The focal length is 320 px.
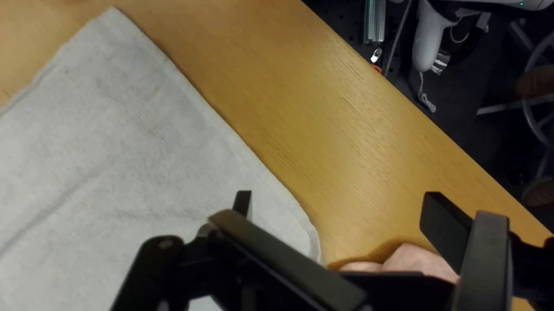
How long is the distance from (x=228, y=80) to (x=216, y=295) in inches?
10.99

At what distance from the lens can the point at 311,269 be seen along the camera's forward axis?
87 mm

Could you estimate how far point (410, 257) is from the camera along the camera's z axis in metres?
0.355

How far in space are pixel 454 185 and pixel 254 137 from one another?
9.37 inches

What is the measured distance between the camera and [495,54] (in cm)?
52.4

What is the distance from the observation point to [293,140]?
1.182ft

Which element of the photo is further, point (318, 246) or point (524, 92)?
point (524, 92)

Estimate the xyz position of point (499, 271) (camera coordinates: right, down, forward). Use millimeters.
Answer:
(61, 32, 88)

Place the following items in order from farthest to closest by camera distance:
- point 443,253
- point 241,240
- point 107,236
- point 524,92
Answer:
point 524,92, point 107,236, point 443,253, point 241,240

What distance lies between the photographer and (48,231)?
34.1cm

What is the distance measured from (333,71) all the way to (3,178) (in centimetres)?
37.9

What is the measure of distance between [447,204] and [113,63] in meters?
0.352

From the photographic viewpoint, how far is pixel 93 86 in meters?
0.348

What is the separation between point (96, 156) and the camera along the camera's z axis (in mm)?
346

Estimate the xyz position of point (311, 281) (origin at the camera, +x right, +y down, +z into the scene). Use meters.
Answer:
(0.009, 0.032, 0.082)

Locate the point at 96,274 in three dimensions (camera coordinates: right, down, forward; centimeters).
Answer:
(-19.5, 12.6, 34.1)

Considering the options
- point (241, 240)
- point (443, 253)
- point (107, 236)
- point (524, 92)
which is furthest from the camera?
point (524, 92)

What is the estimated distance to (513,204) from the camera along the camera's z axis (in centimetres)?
36.9

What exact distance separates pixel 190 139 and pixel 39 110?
165 mm

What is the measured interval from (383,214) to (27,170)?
1.301ft

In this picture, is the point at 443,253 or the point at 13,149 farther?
the point at 13,149

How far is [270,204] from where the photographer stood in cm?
35.9

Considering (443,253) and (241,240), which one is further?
(443,253)
